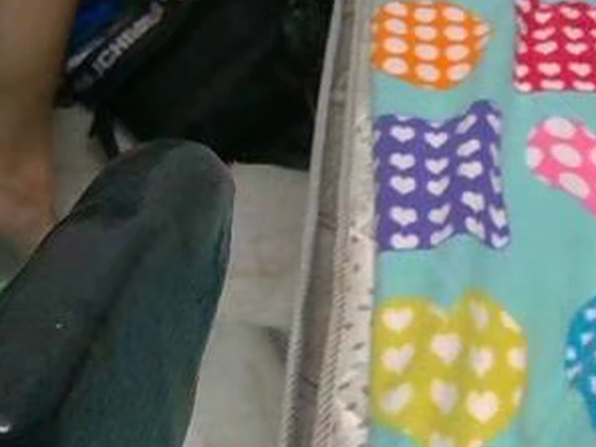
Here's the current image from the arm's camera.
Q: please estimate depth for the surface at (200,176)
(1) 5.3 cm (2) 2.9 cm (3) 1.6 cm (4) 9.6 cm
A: (4) 9.6 cm
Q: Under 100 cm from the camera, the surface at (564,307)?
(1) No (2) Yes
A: (2) Yes
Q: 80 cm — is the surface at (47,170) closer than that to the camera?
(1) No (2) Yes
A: (1) No
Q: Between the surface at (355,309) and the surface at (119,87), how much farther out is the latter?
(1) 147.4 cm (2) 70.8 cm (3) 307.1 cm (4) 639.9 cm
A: (2) 70.8 cm
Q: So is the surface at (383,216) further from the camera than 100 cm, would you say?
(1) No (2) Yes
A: (1) No
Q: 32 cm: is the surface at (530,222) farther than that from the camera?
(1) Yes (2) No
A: (1) Yes
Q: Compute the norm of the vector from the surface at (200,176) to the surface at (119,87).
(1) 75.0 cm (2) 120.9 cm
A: (2) 120.9 cm
